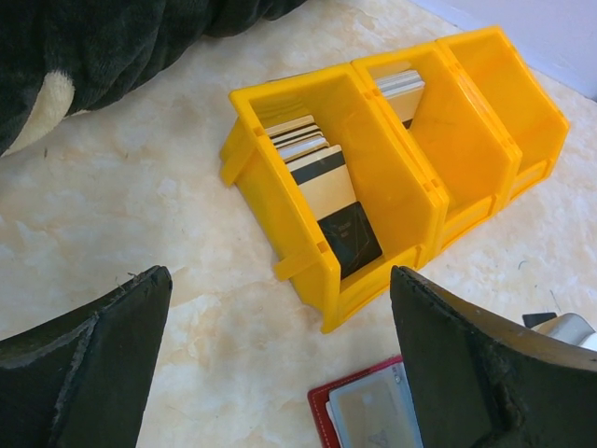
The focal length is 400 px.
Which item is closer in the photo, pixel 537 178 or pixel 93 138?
pixel 93 138

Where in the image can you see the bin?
(385, 154)

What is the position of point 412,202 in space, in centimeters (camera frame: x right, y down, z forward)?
(9.1, -1.7, 32.6)

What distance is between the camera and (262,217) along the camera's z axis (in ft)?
1.062

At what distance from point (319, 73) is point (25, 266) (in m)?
0.251

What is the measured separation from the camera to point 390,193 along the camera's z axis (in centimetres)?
34.2

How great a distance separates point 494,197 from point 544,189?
17.2 centimetres

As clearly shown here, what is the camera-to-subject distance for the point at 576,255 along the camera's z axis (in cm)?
50.1

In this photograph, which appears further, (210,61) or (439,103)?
(439,103)

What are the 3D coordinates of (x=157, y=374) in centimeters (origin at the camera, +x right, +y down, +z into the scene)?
(-9.4, 10.0, 26.3)

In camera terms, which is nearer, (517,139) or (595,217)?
(517,139)

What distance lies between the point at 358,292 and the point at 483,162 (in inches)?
7.84

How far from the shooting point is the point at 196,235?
0.309m

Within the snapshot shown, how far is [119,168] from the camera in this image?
302 millimetres

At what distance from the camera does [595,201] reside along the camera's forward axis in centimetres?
56.1

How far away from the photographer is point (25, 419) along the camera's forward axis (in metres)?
0.063

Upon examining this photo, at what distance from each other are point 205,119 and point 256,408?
0.238m

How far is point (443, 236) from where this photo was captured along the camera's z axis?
0.348m
